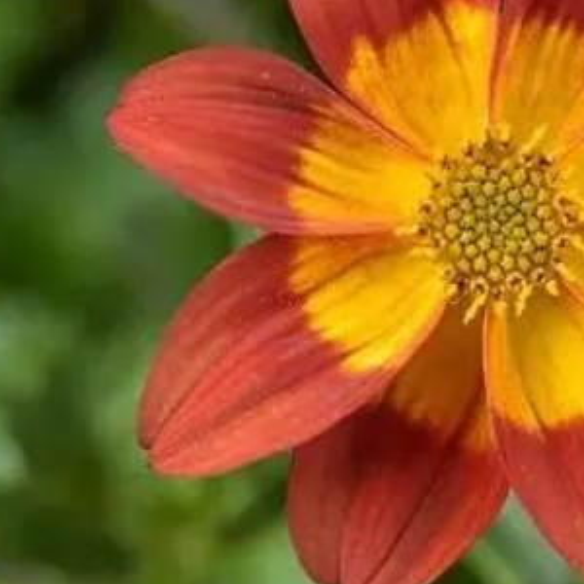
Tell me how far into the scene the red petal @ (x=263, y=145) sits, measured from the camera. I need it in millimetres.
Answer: Roughly 172 millimetres.
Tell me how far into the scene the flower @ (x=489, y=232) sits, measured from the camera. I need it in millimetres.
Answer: Roughly 179 millimetres.
